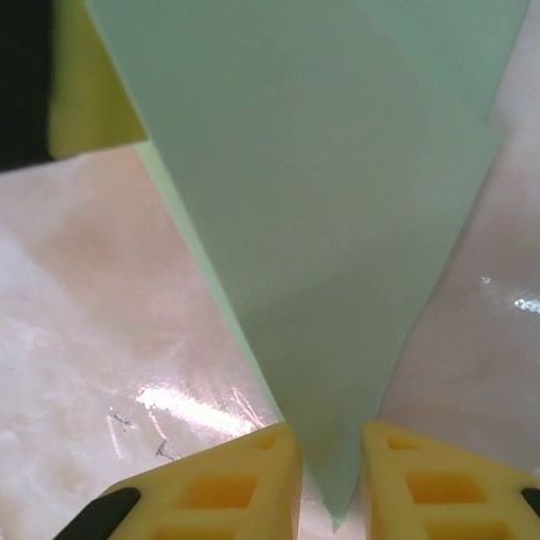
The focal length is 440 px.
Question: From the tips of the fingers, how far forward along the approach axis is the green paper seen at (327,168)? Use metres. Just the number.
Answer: 0.030

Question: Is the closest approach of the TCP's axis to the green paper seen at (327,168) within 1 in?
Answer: no

